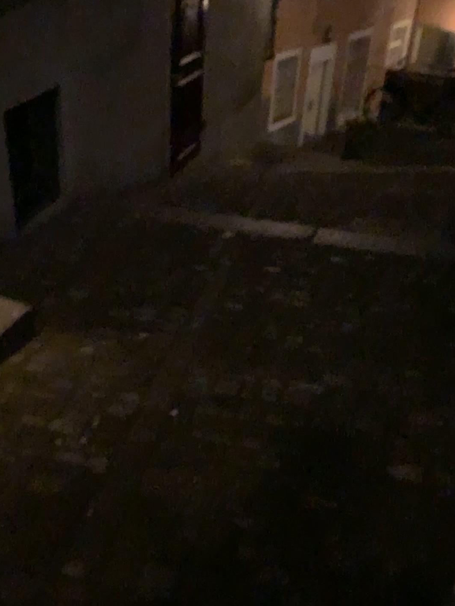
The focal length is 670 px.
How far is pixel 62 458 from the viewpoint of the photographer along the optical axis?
1948 mm

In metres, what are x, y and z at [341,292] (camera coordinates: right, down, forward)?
(0.59, -0.06, 3.47)

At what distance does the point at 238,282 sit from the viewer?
138 inches

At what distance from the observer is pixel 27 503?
69.2 inches

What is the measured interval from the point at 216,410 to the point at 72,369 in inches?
22.3

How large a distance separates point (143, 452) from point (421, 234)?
3.23m

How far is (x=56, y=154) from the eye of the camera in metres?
4.49

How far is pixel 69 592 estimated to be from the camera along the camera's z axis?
4.98 ft

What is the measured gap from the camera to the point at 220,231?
4.38 m

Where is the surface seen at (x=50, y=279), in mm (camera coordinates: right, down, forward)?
(-869, -115, 3278)

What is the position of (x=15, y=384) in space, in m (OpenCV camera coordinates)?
(-0.72, 0.28, 2.27)

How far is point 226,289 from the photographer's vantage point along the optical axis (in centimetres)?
339

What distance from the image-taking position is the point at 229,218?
467 cm

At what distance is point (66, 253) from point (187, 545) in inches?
91.2

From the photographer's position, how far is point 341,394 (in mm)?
2458

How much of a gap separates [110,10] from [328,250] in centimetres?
232

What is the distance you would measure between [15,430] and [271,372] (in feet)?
3.20

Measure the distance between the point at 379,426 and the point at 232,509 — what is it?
2.28 ft
